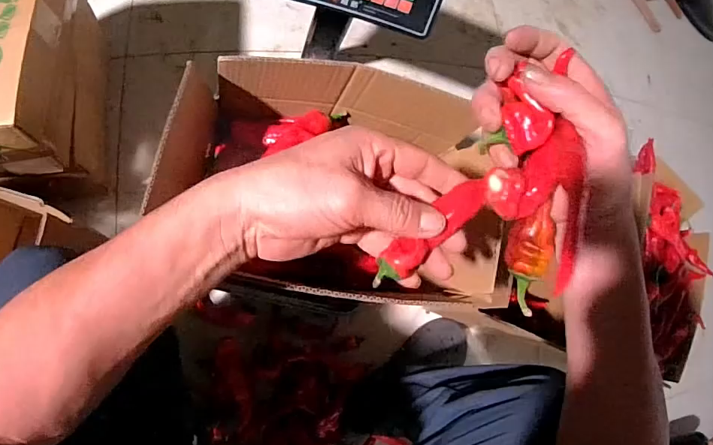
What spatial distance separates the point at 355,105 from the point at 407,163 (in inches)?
9.42

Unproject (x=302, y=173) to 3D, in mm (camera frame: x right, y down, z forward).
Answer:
(-29, -27, 249)

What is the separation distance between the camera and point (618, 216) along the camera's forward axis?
25.6 cm

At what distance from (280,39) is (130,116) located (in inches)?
12.27

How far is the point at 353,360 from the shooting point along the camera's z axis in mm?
741

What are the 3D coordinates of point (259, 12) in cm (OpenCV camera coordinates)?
(-17.5, -41.0, 81.2)

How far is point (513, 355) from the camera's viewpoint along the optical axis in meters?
0.83

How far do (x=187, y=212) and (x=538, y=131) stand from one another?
0.21 meters

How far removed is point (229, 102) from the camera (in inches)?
19.27

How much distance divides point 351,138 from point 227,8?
0.69 m

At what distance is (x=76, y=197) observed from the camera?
58.1 centimetres

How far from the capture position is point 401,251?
279mm

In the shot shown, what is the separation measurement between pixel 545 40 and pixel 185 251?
25.4cm

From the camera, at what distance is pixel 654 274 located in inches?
24.53

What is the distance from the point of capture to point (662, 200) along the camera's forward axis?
0.66 meters

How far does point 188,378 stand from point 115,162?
388 mm

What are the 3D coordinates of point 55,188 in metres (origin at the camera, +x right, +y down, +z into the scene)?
(-0.420, -0.057, 0.550)

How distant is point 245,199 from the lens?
250 millimetres
